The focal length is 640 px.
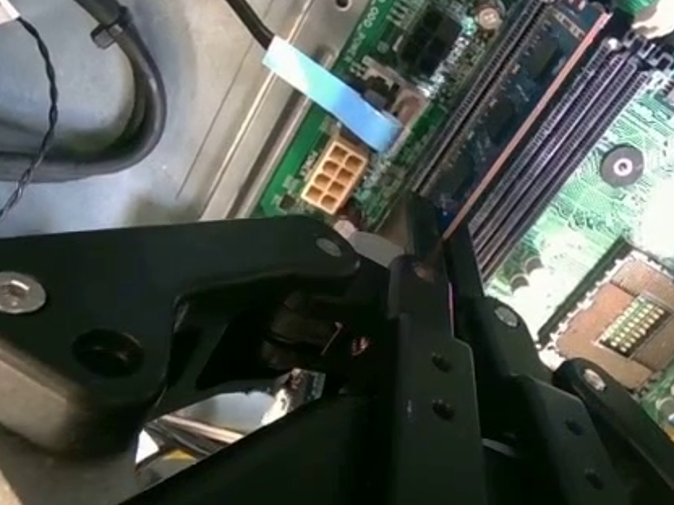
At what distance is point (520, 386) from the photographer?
9.6 cm

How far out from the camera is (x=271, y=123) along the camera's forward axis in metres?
0.18

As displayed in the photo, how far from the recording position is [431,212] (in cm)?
15.5

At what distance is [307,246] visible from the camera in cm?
11.2

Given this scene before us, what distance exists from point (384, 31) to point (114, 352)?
11.1cm

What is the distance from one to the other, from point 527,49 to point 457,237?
1.90 inches

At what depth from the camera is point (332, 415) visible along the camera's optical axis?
0.278ft

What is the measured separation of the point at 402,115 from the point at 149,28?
0.07m

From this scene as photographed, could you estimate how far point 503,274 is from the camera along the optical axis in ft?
0.62

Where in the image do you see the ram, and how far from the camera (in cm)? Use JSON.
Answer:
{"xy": [528, 88], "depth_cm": 15.5}

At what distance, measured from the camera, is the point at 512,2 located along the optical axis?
0.15m

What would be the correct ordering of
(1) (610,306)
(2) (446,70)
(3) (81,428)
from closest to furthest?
(3) (81,428)
(2) (446,70)
(1) (610,306)

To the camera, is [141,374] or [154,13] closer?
[141,374]

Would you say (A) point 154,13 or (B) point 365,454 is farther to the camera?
(A) point 154,13

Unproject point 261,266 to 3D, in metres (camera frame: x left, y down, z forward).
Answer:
(0.011, 0.002, 0.100)

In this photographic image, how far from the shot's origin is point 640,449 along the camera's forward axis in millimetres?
96

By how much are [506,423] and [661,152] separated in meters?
0.11

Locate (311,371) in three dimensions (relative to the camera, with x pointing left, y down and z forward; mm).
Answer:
(4, 22, 120)
